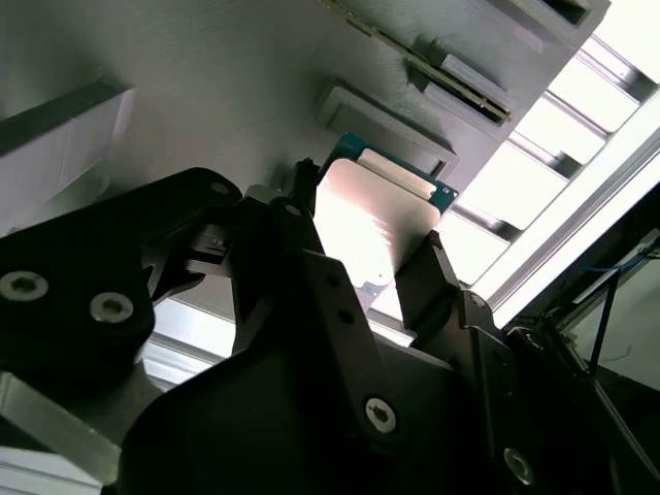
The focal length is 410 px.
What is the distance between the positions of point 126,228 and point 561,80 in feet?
0.556

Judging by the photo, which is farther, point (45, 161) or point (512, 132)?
point (512, 132)

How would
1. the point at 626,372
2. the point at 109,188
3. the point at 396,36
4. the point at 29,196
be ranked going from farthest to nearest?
the point at 626,372, the point at 109,188, the point at 396,36, the point at 29,196

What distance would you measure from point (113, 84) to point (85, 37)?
0.017 metres

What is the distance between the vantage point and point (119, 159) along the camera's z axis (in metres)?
0.176

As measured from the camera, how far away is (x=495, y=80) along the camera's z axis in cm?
15.7

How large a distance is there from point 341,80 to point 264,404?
0.129 metres

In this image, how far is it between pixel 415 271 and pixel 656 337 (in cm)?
145.7

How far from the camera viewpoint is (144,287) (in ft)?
0.243

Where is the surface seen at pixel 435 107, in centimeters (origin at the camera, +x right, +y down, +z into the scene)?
(4.3, -5.4, 16.2)

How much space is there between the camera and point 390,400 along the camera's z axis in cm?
6.9

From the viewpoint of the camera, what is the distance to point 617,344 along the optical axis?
48.46 inches

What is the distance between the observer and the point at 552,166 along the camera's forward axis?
18.4 cm

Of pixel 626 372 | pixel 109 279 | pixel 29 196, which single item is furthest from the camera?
pixel 626 372

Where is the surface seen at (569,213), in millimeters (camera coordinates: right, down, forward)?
(116, -15, 196)

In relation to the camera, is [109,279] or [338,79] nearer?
[109,279]

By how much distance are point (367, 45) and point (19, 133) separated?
0.115m

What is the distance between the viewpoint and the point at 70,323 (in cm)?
6.2

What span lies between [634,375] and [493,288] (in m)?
1.483

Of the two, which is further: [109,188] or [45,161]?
[109,188]

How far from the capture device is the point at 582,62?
6.30 inches

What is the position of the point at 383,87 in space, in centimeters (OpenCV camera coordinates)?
(2.1, -6.1, 15.9)

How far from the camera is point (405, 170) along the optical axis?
145mm
